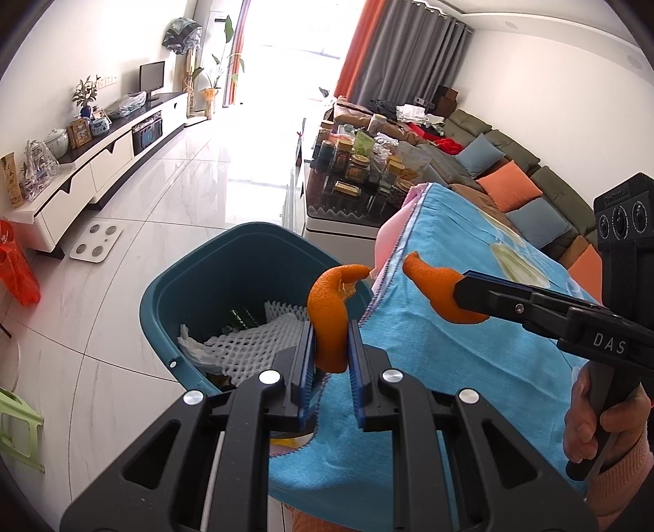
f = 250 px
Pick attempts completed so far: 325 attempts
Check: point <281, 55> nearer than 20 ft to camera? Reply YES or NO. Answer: YES
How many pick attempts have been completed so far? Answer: 325 attempts
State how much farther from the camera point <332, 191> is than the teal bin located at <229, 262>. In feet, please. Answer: About 2.1 ft
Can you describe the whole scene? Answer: A gripper with orange tips is held out in a bright living room, over a blue cloth and an open bin with packaging inside. Behind them are a table crowded with jars and a dark sofa with orange and blue-grey cushions. A long white cabinet with a dark top runs along the left wall, on a shiny pale tiled floor.
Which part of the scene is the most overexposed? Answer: The bright window area at the back.
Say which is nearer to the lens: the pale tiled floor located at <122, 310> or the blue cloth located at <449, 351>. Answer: The blue cloth
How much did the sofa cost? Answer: Can't tell from the photo.
